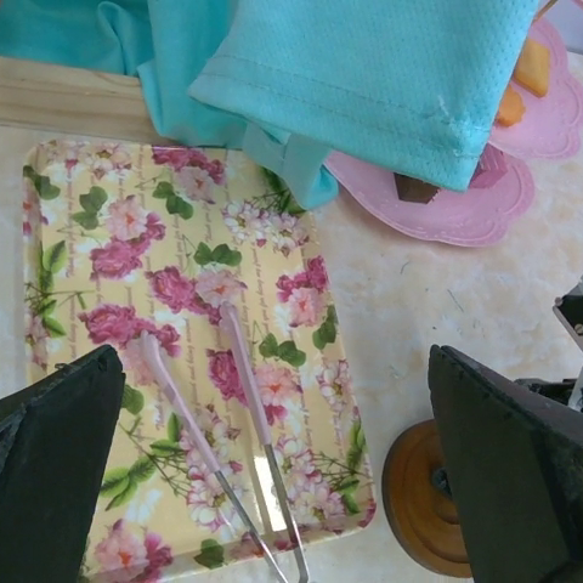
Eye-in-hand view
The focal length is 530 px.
(1) How far ahead of the fingertips is the floral tray near x=164, y=236, measured along the gripper's pointing direction (centimetres)? Round it. Just the number.
Solution: 20
(2) Gripper needs to go left or right to reach the floral tray near x=164, y=236?
Solution: left
